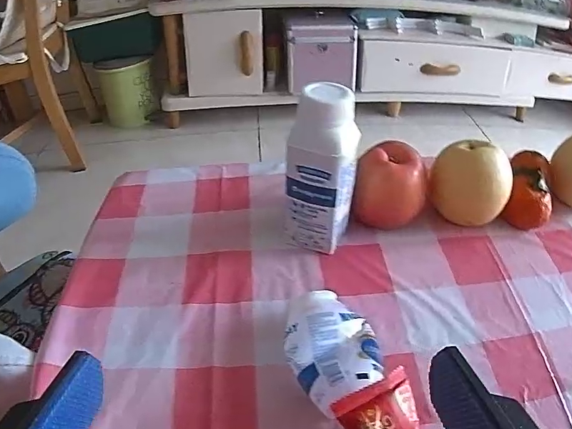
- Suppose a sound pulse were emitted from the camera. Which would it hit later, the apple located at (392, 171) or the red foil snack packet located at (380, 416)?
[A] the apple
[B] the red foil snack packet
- A
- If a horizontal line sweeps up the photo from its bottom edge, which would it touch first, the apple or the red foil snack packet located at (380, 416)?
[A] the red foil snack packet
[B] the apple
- A
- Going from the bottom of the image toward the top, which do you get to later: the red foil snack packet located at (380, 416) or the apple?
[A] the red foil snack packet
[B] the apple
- B
